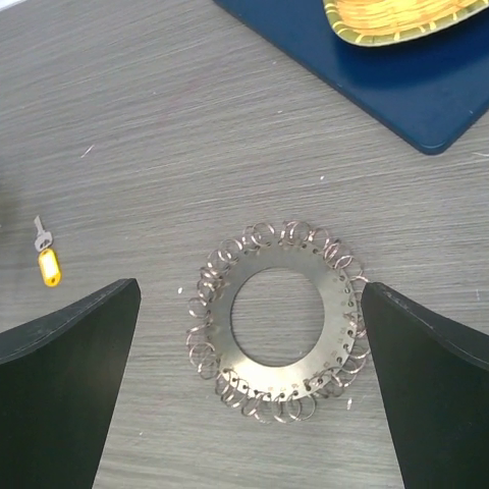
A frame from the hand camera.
[request] How much farther forward along the tool axis is the yellow tag located at (48, 264) than the fingertips?
A) 424 mm
B) 195 mm
[reply] B) 195 mm
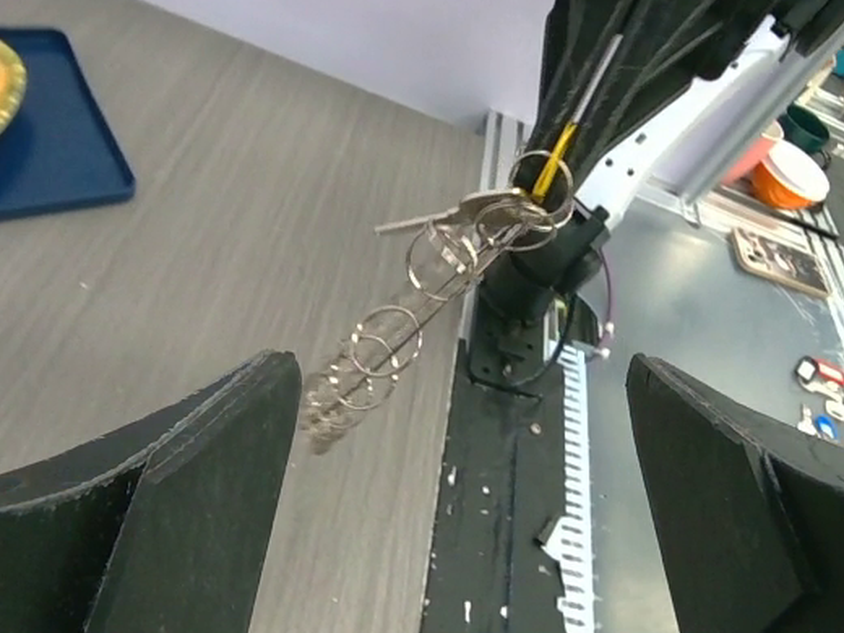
[request] How much farther forward along the tool axis is the key located at (461, 215) than the fingertips?
A) 21 mm
B) 45 mm
C) 5 mm
D) 10 mm
[reply] B) 45 mm
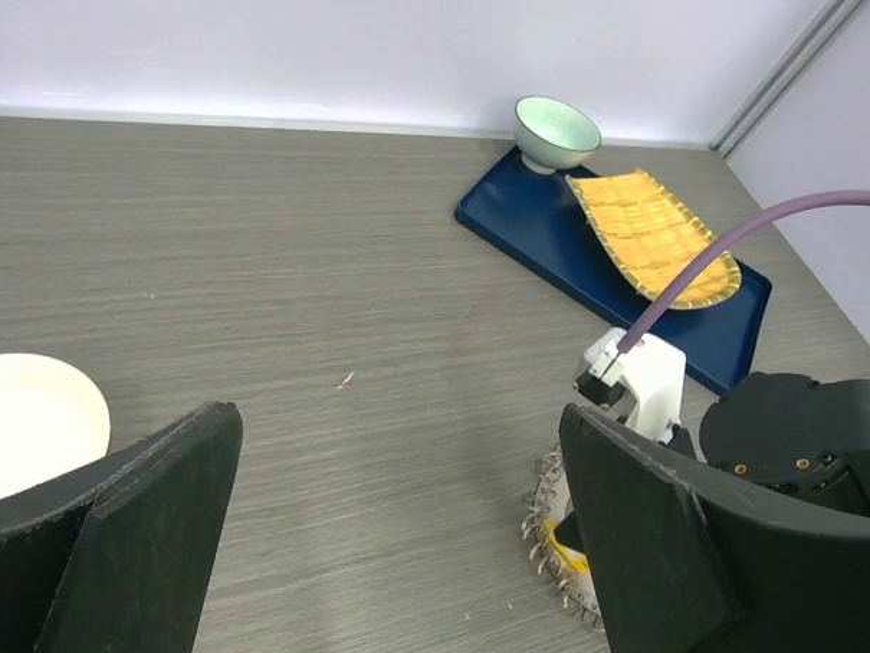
[request] How much farther forward along the tool axis is the white dish located at (29, 416) than the fingertips?
A) 22 mm
B) 107 mm
C) 10 mm
D) 49 mm
[reply] B) 107 mm
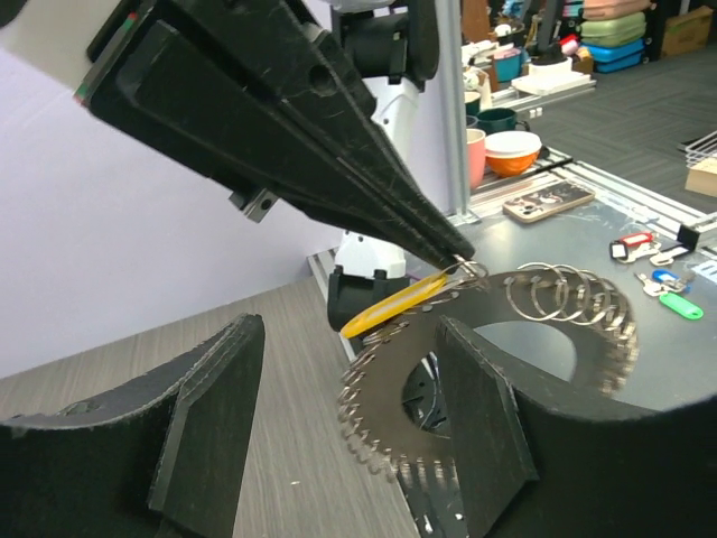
[request] How much farther forward along the tool axis is the yellow tag than the fingertips?
A) 24 mm
B) 12 mm
[reply] B) 12 mm
